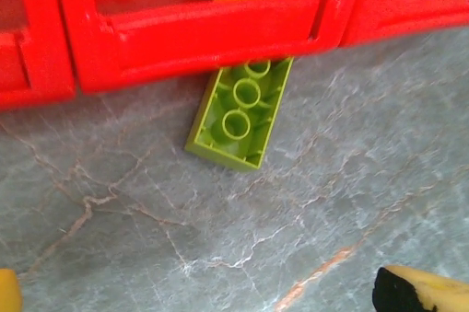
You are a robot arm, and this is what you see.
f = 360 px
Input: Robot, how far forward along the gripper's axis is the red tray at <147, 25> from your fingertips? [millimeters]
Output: 66 mm
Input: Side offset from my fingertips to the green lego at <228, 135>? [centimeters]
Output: 1.5 cm right
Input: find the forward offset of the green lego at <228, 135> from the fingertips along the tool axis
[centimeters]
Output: 7.6 cm
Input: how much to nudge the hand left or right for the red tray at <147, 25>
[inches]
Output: 0.7 in left
